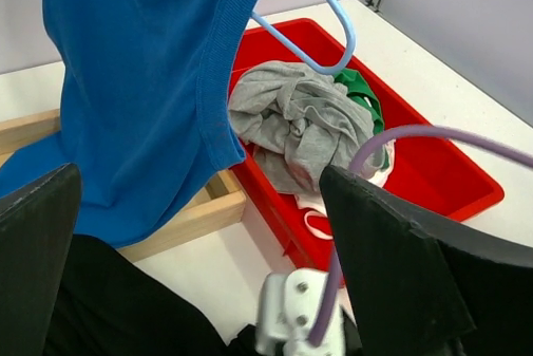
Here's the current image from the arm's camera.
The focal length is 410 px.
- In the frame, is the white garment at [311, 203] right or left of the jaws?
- right
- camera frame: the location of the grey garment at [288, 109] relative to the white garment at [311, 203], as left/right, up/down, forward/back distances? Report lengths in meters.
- 0.036 m to the left / 0.124 m up / 0.027 m back
